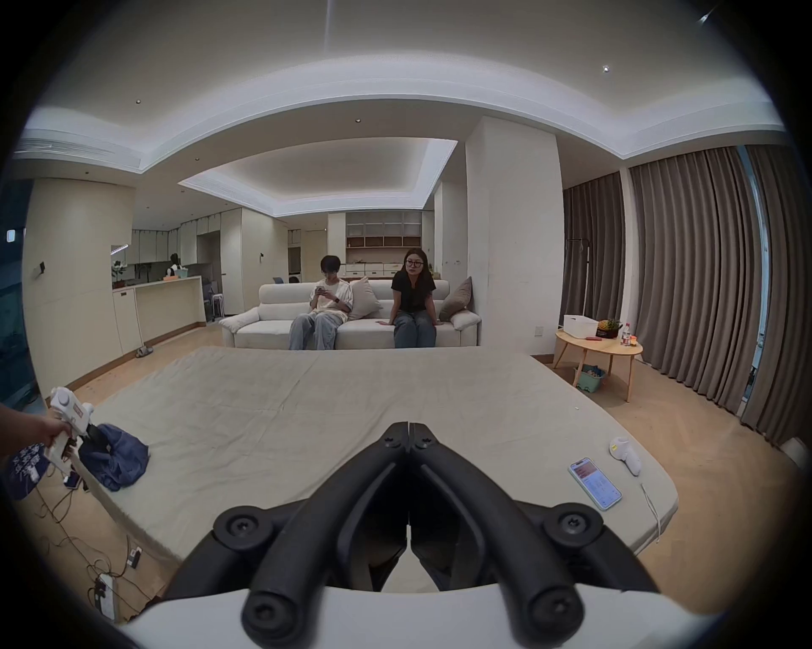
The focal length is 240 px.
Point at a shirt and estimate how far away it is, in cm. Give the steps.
Position in the image: (412, 298)
Endpoints: (391, 288), (427, 295)
Size in the image = √((427 − 391)² + (295 − 288)²) = 37 px
Physical size ≈ 33.5 cm
Distance from the camera = focal length × physical size / size in the image = 240 × 33.5 / 37 = 217.3 cm
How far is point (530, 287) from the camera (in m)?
1.96
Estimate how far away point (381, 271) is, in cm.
574.8
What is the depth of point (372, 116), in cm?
167.0
